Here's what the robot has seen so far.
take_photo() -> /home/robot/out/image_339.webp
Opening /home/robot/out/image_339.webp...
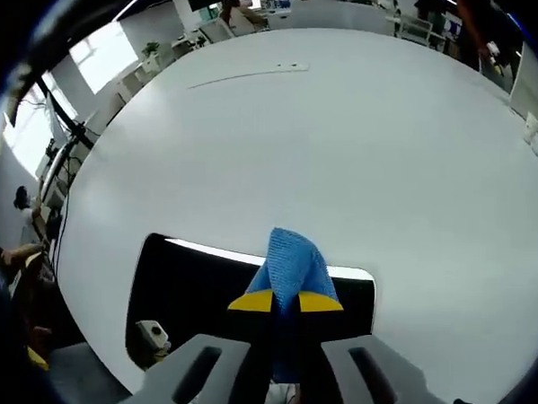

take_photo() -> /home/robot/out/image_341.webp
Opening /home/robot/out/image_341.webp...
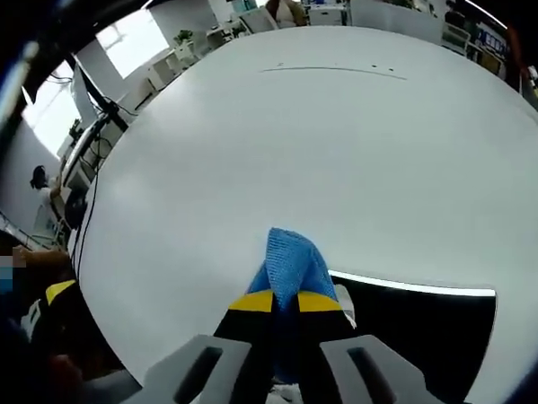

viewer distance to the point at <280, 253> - 110 mm.
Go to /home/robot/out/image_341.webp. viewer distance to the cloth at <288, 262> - 107 mm.
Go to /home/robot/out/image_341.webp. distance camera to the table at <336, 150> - 192 mm.
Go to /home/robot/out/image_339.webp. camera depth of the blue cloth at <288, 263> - 105 mm.
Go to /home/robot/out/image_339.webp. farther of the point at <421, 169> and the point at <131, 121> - The point at <131, 121>.
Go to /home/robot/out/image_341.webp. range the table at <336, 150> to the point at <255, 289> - 161 mm.
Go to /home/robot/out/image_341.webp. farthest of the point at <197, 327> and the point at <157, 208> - The point at <157, 208>.
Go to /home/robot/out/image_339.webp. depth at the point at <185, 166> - 234 mm.
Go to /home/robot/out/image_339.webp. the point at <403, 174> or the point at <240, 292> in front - The point at <240, 292>.
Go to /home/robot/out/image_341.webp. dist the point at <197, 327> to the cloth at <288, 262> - 116 mm.
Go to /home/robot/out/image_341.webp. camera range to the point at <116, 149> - 424 mm.
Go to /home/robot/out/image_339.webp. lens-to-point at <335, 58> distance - 348 mm.
